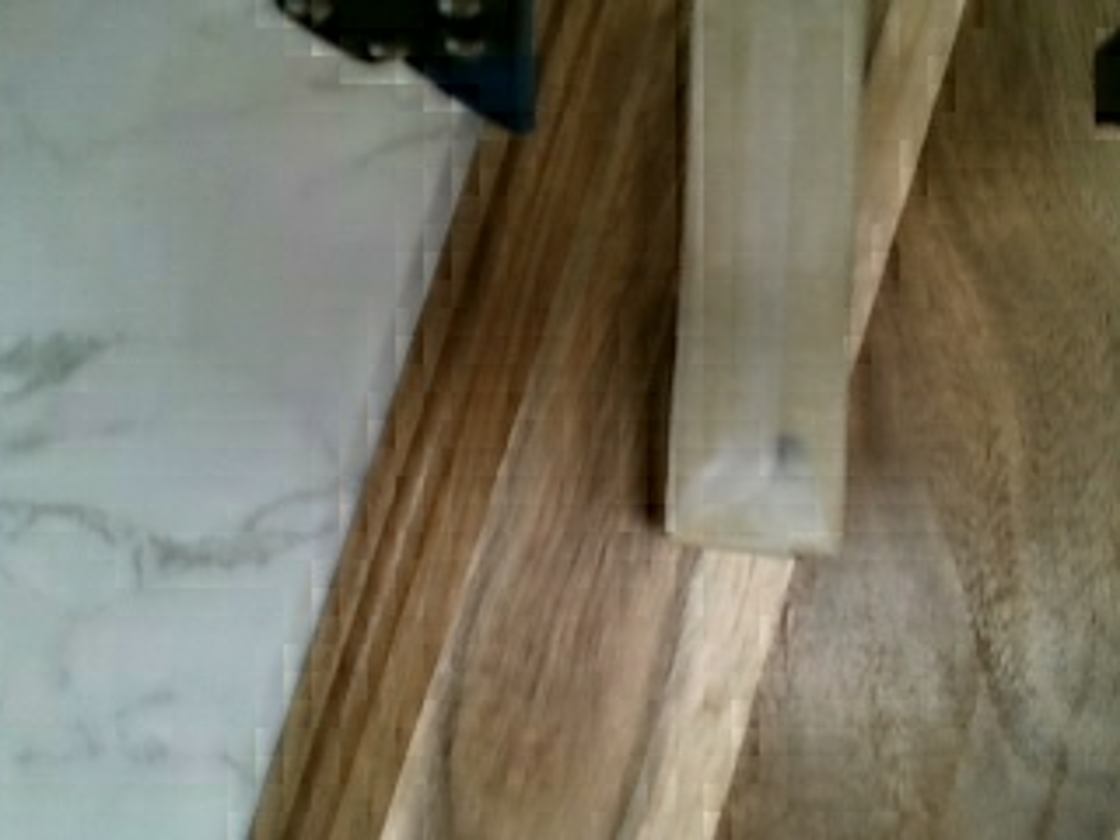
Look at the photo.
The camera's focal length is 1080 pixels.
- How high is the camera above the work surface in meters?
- 0.240m
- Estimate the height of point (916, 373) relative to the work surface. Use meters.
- 0.016m
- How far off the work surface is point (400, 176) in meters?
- 0.000m
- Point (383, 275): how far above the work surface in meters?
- 0.000m
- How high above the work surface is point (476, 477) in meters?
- 0.015m
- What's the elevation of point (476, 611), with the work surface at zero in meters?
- 0.015m
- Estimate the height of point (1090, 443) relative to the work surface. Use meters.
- 0.016m
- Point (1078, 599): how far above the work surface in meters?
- 0.015m
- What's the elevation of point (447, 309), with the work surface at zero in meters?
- 0.015m
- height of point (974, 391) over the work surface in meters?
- 0.016m
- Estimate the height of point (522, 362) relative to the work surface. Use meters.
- 0.016m
